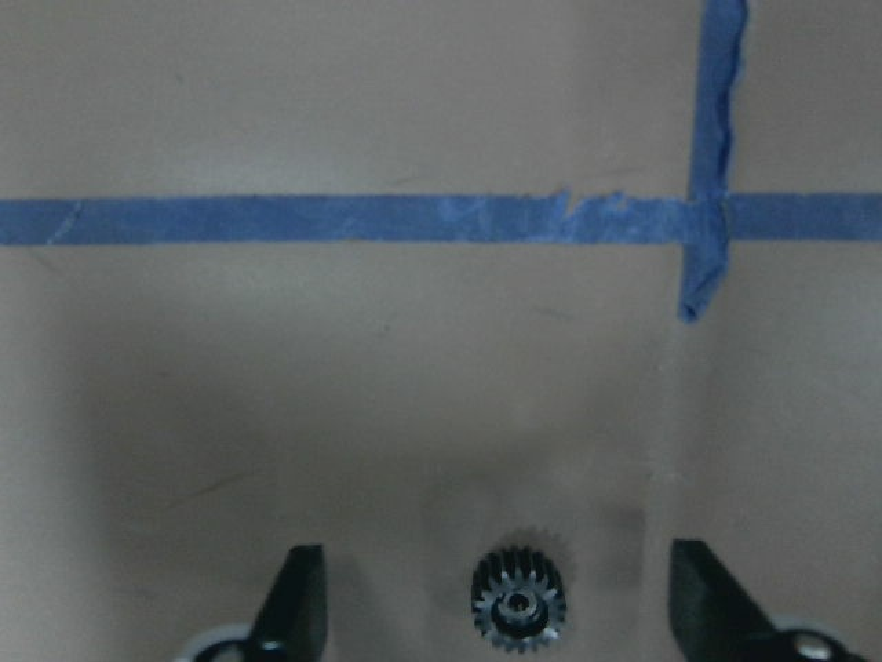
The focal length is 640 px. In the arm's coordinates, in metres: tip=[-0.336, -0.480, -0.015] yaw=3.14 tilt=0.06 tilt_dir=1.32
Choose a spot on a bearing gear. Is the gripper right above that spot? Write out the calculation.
Bearing gear: pixel (518, 603)
Where the gripper would land: (494, 562)
Error right in the image ~ 0.005 m
Error up in the image ~ -0.005 m
Image right, in the arm's axes = (cos(yaw), sin(yaw)) = (cos(3.14), sin(3.14)) = (-1.000, 0.002)
Image up, in the arm's axes = (-sin(yaw), cos(yaw)) = (-0.002, -1.000)
Move = error right * image right + error up * image up = 0.005 * (-1.000, 0.002) + (-0.005) * (-0.002, -1.000) = (-0.005, 0.005) m
Goal = tip + move = (-0.336, -0.480) + (-0.005, 0.005) = (-0.341, -0.475) m
Distance to move = sqrt((-0.005)**2 + 0.005**2) = 0.007 m
Lined up (within 0.02 m)? 0.007 < 0.02, so yes
